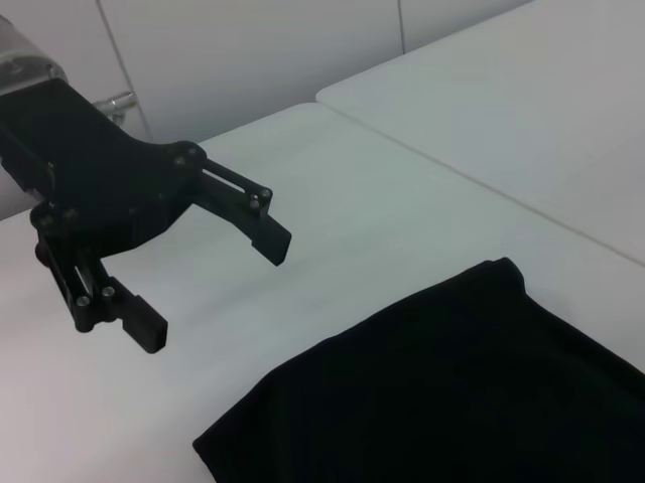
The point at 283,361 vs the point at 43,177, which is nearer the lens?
point at 43,177

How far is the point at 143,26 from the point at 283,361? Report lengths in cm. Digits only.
50.9

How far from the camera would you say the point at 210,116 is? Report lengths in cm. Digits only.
84.4

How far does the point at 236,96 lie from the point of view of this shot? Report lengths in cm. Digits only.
84.8

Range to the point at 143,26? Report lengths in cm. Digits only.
74.9

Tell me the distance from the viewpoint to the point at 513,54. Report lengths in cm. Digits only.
81.1

